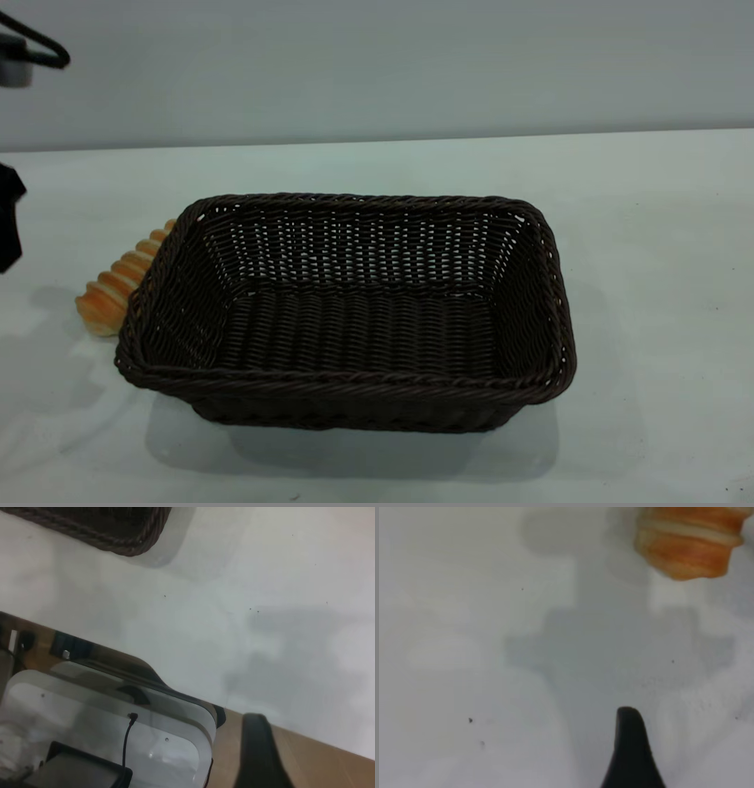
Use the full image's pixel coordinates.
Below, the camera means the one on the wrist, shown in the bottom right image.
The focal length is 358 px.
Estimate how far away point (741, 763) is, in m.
0.27
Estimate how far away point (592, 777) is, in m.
0.09
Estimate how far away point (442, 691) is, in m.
0.27
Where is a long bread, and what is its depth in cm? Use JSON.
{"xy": [687, 545], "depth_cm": 19.7}
